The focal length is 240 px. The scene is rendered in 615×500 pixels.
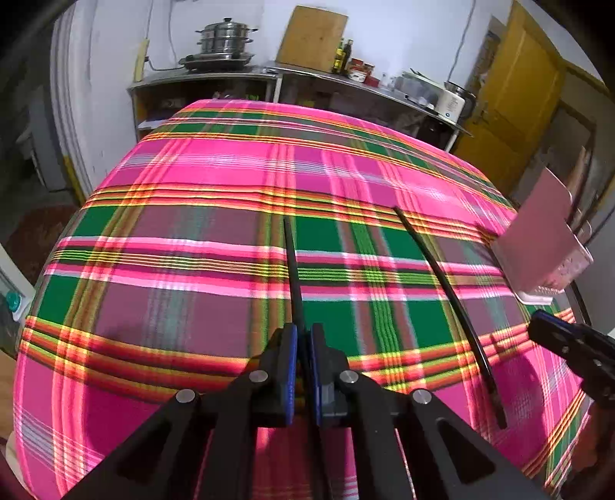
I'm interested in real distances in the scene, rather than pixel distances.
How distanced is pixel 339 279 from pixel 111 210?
20.0 centimetres

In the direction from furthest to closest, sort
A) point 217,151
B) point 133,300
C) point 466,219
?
point 466,219, point 217,151, point 133,300

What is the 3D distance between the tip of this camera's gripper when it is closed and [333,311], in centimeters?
2.4

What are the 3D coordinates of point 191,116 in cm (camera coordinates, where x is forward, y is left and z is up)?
(29.8, 18.8, 25.3)

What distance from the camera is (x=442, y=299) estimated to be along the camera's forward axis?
16.9 cm

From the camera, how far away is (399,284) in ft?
0.552

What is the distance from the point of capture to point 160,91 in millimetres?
796

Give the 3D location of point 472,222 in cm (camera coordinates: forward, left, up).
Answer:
(26.2, -23.2, 6.5)

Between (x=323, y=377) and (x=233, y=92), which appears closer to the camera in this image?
(x=323, y=377)

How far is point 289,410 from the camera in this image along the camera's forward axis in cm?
6.9

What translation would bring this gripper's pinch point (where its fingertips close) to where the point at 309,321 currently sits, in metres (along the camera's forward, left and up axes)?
(0.006, -0.003, 0.004)

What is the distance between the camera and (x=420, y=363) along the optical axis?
133mm

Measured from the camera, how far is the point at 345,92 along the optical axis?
1.126 meters

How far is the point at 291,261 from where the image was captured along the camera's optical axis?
159mm

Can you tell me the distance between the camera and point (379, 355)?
0.132 meters

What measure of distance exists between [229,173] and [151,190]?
7.7 cm

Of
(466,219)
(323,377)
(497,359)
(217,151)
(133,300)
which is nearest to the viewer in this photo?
(323,377)

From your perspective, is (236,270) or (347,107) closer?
(236,270)

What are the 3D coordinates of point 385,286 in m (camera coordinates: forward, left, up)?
(0.164, -0.058, -0.013)

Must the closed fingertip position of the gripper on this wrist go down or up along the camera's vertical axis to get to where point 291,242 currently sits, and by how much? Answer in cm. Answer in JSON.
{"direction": "up", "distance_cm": 5.4}

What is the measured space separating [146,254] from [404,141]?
0.495 m

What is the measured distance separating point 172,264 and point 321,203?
5.24 inches

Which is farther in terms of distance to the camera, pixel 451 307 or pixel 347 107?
pixel 347 107

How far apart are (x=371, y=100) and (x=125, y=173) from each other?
1.495 meters

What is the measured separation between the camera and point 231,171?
8.16 inches

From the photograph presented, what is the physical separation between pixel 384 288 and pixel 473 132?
1.603 meters

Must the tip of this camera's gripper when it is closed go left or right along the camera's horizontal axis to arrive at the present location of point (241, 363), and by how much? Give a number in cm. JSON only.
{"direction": "left", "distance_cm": 3.3}
